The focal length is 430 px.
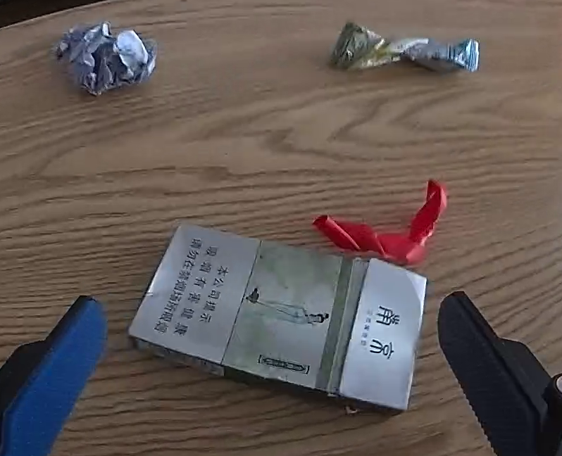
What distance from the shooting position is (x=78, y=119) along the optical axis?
9.15 inches

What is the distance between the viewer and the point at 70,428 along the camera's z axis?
0.456 feet

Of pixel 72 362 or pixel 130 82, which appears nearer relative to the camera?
pixel 72 362

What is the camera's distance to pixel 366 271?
157mm

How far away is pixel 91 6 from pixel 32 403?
0.349m

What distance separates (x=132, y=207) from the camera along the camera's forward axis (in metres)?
0.198

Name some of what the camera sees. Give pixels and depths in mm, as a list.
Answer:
- twisted wrapper [406,53]: 251 mm
- silver cigarette pack [280,317]: 154 mm
- crumpled paper ball [106,55]: 221 mm
- red balloon scrap [378,241]: 177 mm

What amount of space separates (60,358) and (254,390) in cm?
8.4

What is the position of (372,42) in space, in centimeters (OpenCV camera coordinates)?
(5.8, -11.4, 24.8)

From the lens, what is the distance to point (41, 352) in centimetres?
8.1

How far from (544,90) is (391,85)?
0.402 feet

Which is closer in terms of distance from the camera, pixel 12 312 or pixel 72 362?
pixel 72 362

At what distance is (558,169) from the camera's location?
0.217 m

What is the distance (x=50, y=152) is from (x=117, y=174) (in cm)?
4.9

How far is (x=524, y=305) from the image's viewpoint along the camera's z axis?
0.561ft

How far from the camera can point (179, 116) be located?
23.4 centimetres

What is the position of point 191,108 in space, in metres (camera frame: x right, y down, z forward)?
(-0.051, -0.068, 0.237)

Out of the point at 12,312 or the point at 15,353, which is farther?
the point at 12,312
